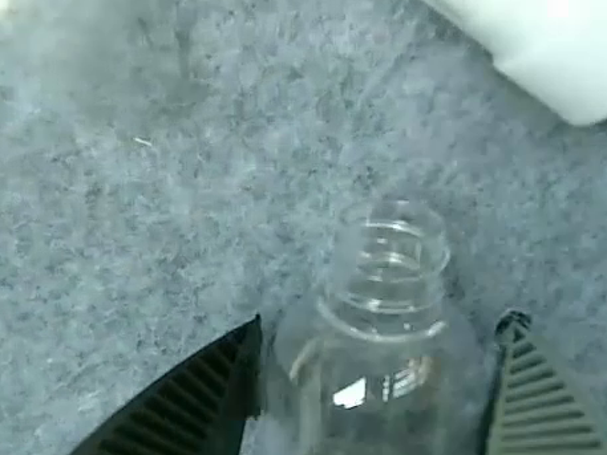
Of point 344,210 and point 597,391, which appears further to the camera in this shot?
point 597,391

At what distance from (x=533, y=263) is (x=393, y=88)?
4.6 centimetres

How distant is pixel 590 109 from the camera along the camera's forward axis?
0.297 ft

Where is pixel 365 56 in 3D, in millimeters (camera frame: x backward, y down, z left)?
(-103, -29, -11)

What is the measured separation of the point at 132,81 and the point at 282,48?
0.027 m

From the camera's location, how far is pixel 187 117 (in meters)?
0.107

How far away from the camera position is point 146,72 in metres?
0.104

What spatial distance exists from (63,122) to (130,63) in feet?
0.055

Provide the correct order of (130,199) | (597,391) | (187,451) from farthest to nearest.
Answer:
(597,391) → (130,199) → (187,451)

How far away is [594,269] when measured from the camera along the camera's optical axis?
0.122m

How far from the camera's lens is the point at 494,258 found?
0.120 meters

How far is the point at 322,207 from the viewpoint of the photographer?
11.5cm

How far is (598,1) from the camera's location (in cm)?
8.3

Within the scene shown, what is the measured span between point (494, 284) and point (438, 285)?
14 mm

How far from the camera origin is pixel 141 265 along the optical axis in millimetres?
120

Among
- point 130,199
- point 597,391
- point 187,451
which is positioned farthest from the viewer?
point 597,391

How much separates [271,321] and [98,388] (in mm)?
43

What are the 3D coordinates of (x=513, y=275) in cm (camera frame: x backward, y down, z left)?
(-12.2, 1.0, -4.2)

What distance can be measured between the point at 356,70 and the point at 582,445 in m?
0.069

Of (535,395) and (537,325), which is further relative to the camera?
(537,325)

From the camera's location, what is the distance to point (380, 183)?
0.113 meters

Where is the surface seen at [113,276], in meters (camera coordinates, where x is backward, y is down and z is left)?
(-0.120, 0.010, 0.038)
